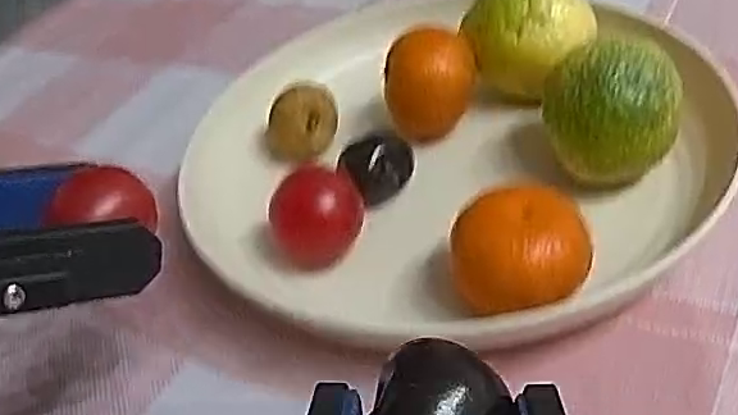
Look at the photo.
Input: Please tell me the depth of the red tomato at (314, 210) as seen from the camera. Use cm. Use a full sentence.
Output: In this image, the depth of the red tomato at (314, 210) is roughly 24.0 cm.
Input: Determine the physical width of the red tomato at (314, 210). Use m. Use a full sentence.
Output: To fit around the red tomato at (314, 210), the fingers should spread 0.031 m.
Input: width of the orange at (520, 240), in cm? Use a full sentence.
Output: To fit around the orange at (520, 240), the fingers should spread 3.9 cm.
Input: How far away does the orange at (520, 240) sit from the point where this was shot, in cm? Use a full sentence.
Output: The range from the camera to the orange at (520, 240) is 21.0 cm.
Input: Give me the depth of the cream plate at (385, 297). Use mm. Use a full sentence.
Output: In this image, the depth of the cream plate at (385, 297) is roughly 242 mm.
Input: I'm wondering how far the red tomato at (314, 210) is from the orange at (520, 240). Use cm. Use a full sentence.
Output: A string stretched from the orange at (520, 240) to the red tomato at (314, 210) would measure 6.7 cm.
